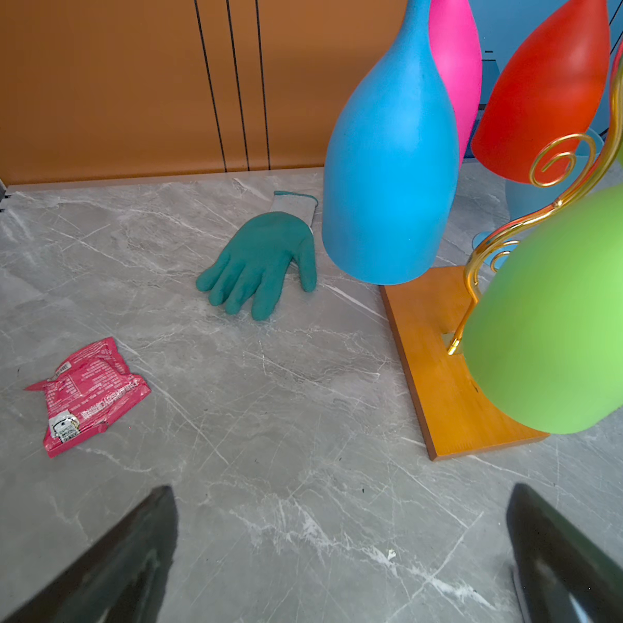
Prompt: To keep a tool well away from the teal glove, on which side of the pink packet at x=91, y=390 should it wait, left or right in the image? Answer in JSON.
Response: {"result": "left"}

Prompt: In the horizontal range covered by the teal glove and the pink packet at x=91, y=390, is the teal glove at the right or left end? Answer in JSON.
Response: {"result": "right"}

